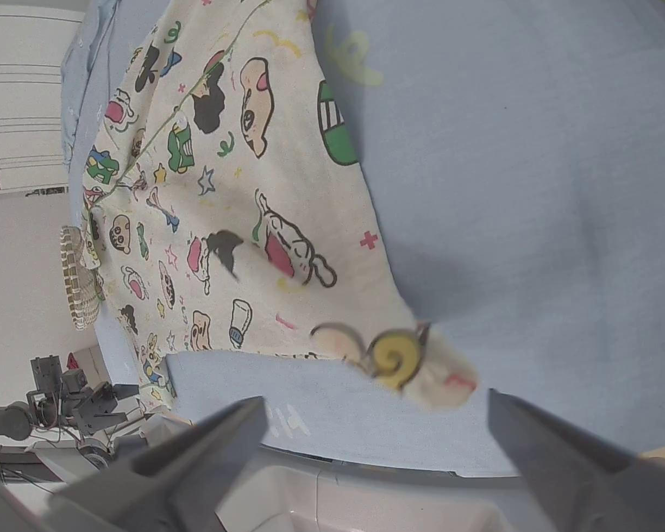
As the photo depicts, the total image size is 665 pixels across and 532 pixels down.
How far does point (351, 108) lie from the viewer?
0.398ft

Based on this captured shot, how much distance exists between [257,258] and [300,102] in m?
0.072

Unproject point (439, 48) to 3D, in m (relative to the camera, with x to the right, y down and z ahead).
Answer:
(0.041, -0.090, 0.092)

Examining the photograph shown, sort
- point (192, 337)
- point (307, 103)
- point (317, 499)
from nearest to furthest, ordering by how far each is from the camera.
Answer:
point (307, 103) < point (317, 499) < point (192, 337)

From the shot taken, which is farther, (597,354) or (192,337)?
(192,337)

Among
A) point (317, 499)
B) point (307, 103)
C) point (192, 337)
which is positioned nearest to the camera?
point (307, 103)

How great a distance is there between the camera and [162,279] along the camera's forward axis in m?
0.296

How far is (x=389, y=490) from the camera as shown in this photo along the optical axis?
0.152m

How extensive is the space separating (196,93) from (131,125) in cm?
12.2

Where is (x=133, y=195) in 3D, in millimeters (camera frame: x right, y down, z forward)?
(-257, -87, 320)

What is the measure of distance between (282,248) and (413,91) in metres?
0.092

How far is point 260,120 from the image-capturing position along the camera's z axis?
0.130 metres

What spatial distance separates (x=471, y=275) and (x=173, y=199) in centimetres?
20.5

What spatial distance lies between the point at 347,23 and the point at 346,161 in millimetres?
75

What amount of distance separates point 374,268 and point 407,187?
0.124ft

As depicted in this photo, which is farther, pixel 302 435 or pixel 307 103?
pixel 302 435

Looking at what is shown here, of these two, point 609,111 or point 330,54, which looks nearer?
point 609,111

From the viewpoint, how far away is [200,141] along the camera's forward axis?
0.194 metres

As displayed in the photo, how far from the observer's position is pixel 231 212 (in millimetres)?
162

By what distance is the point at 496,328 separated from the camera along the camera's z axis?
101mm

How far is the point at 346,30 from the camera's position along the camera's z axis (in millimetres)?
115

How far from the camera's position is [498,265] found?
0.097 meters

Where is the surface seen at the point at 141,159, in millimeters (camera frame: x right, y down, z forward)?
(-212, -114, 270)
